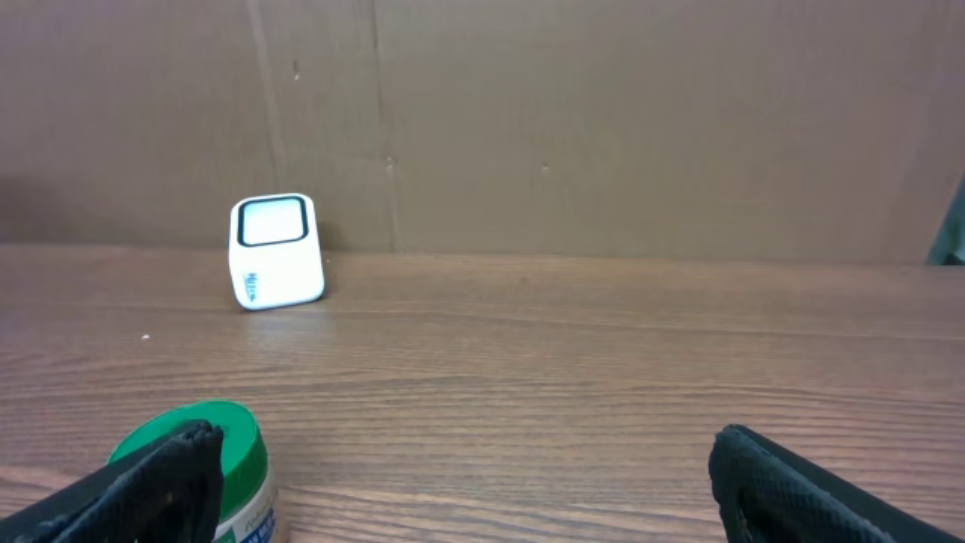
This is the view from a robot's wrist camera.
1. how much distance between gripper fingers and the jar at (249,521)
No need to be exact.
193 mm
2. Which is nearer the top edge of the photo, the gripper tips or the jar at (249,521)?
the gripper tips
